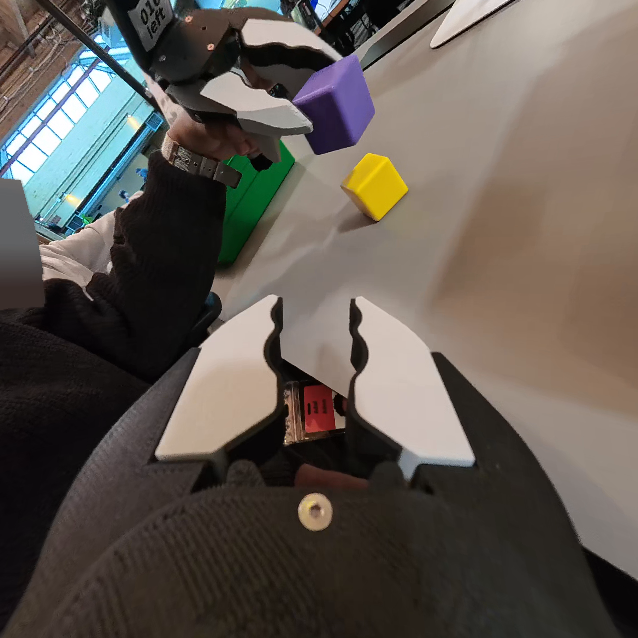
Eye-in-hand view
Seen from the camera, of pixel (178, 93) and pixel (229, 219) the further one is pixel (229, 219).
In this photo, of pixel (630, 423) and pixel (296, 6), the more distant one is pixel (296, 6).
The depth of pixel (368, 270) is 0.256 m.
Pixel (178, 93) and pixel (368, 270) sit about 0.207 m from each other.
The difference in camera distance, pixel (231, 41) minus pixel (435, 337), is 0.042 m.
